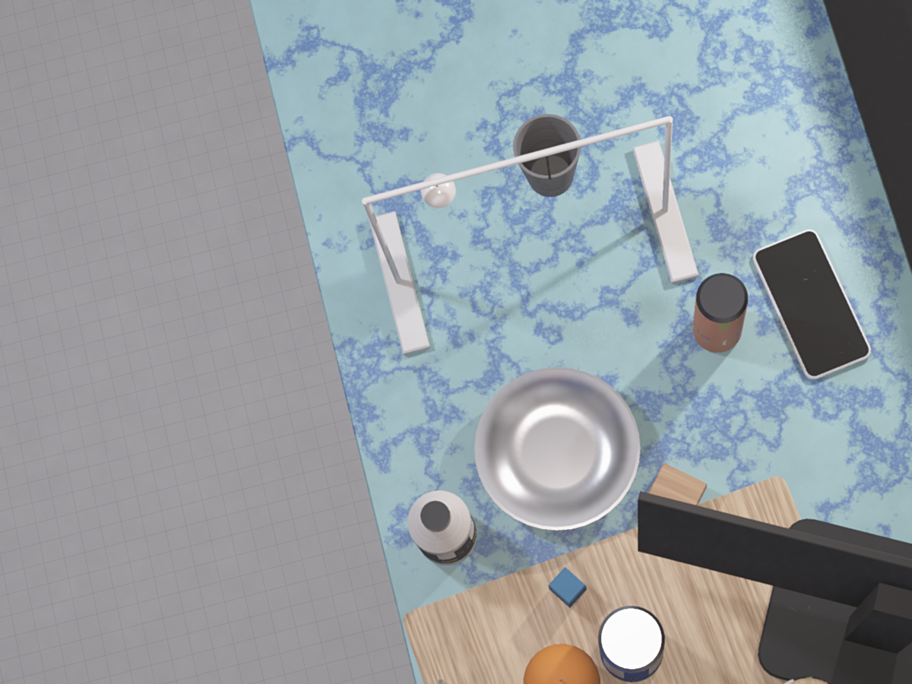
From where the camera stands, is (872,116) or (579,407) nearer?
(579,407)

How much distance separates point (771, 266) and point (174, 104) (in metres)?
1.29

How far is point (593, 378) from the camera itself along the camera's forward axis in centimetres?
216.0

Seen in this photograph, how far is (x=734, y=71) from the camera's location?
2265 millimetres

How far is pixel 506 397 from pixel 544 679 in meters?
0.31

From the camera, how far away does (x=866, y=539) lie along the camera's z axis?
2.12 metres

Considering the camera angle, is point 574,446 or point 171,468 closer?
point 574,446

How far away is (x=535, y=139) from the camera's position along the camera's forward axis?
2.08 metres

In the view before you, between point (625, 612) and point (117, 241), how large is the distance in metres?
1.39

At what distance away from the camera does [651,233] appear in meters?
2.23

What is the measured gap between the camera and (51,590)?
9.882 feet

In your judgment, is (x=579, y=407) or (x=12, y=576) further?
(x=12, y=576)

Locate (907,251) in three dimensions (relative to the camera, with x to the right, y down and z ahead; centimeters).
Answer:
(60.7, -12.2, 272.9)

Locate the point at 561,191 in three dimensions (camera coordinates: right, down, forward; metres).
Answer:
(0.109, -0.155, 2.100)

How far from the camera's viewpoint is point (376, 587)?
2.97m

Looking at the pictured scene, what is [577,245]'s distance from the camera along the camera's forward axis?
2.23 m

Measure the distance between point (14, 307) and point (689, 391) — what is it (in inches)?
52.35

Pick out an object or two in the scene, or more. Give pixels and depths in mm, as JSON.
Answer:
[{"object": "ball", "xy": [438, 193], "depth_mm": 1963}, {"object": "phone", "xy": [812, 305], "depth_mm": 2183}]
